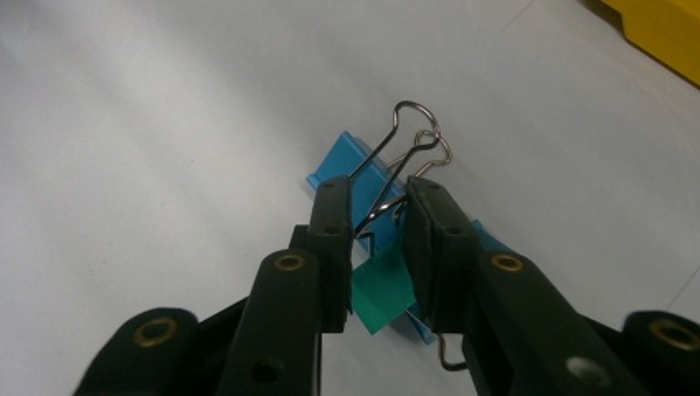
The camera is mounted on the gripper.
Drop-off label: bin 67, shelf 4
Q1. Judge whether the teal binder clip at (x=380, y=299) lies more than 19 centimeters away from the camera.
A1. nope

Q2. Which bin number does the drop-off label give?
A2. Bin 67

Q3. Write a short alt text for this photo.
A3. Robot gripper reaching for colorful binder clips

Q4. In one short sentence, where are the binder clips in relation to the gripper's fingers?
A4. The binder clips are between and just beyond the tips of the gripper's fingers.

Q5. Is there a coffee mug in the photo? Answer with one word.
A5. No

Q6. distance the teal binder clip at (x=380, y=299) and the blue binder clip at (x=347, y=165)
Give it in centimetres. Just the number.
A6. 4.8

